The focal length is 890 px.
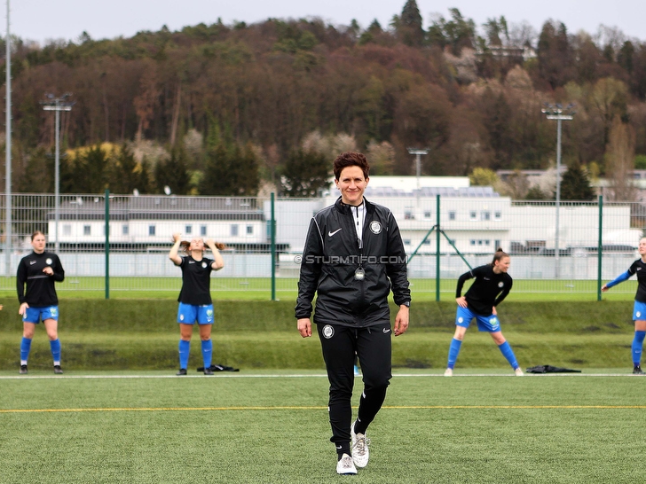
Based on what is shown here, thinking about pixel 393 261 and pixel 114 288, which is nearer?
pixel 393 261

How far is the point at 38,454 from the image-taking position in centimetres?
607

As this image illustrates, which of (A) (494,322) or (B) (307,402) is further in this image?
(A) (494,322)

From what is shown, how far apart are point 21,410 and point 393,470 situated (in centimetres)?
432

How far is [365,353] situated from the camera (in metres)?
5.43

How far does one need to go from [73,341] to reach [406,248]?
7.78m

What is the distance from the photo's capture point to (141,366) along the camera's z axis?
48.8 feet

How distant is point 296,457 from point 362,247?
5.06ft

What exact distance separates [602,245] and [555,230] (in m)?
1.09

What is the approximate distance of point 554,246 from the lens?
65.5 ft

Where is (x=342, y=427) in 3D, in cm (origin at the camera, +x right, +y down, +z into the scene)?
(12, 114, 545)

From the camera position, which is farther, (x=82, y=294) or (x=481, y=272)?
(x=82, y=294)

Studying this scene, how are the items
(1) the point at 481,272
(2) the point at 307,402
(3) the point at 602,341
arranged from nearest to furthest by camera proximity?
(2) the point at 307,402, (1) the point at 481,272, (3) the point at 602,341

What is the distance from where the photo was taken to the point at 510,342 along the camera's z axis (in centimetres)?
1636

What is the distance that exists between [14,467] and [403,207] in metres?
20.0

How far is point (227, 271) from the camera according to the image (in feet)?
66.1

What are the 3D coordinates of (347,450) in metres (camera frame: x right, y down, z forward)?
(0.15, 1.28, 5.40)

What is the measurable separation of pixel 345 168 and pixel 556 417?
3.61 meters

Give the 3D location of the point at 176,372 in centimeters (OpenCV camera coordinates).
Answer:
(-214, 191, 1298)

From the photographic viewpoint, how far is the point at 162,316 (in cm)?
1754

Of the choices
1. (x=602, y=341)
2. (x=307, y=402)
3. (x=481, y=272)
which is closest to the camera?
(x=307, y=402)

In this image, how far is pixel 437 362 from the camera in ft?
49.6

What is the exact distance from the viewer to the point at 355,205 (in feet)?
17.9
